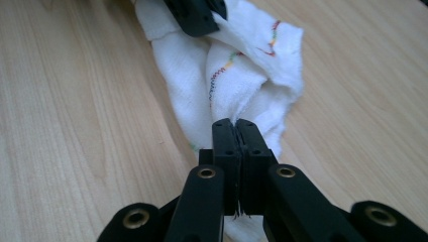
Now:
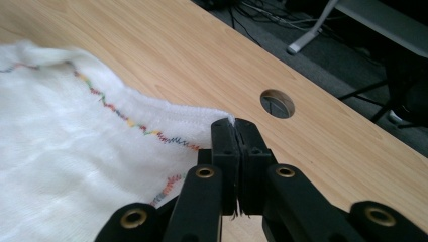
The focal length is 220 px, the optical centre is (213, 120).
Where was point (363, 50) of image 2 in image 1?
out of view
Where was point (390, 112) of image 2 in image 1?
out of view
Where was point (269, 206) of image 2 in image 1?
on the gripper
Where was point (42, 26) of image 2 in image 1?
out of view
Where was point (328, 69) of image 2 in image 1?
out of view
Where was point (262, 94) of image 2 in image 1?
out of view
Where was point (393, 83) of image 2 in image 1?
out of view
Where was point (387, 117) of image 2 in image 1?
out of view
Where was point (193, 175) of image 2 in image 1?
on the gripper
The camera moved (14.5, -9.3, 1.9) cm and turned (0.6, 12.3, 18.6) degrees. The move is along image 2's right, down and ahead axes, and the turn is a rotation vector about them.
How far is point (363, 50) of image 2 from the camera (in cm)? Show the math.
Same point in image 1: out of view, so can't triangulate
Depth ≈ 175.9 cm
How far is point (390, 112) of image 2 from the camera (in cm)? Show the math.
Same point in image 1: out of view, so can't triangulate
Depth ≈ 136.4 cm
